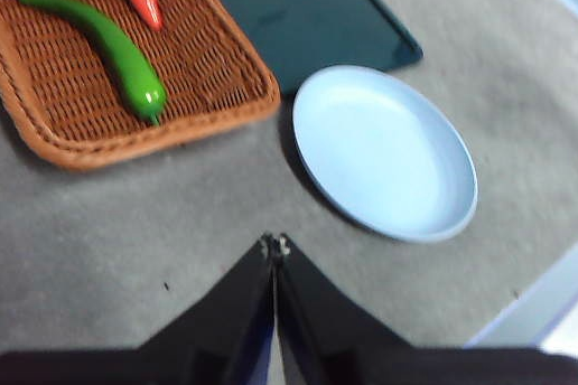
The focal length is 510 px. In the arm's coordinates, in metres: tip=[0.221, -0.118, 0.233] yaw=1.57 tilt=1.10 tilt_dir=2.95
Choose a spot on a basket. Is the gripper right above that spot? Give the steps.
Basket: at (43, 120)
Going straight down, the gripper lands: below the picture
Gap right in the picture ≈ -0.095 m
Gap up in the picture ≈ 0.148 m
Picture right, in the arm's axes = (cos(yaw), sin(yaw)) = (cos(1.57), sin(1.57)) = (0.001, 1.000)
Picture up, in the arm's axes = (-sin(yaw), cos(yaw)) = (-1.000, 0.001)
Move = gap right × picture right + gap up × picture up = -0.095 × (0.001, 1.000) + 0.148 × (-1.000, 0.001) = (-0.148, -0.095) m
Target = tip + move = (0.221, -0.118) + (-0.148, -0.095) = (0.073, -0.213) m
Length of the move = √((-0.148)² + (-0.095)²) = 0.176 m
Lined up (within 0.02 m)? 0.176 ≥ 0.02, so no
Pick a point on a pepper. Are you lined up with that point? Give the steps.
Pepper: at (104, 49)
Going straight down, the gripper lands: below the picture
Gap right in the picture ≈ -0.078 m
Gap up in the picture ≈ 0.256 m
Picture right, in the arm's axes = (cos(yaw), sin(yaw)) = (cos(1.57), sin(1.57)) = (0.001, 1.000)
Picture up, in the arm's axes = (-sin(yaw), cos(yaw)) = (-1.000, 0.001)
Move = gap right × picture right + gap up × picture up = -0.078 × (0.001, 1.000) + 0.256 × (-1.000, 0.001) = (-0.256, -0.078) m
Target = tip + move = (0.221, -0.118) + (-0.256, -0.078) = (-0.035, -0.196) m
Length of the move = √((-0.256)² + (-0.078)²) = 0.268 m
Lined up (within 0.02 m)? 0.268 ≥ 0.02, so no
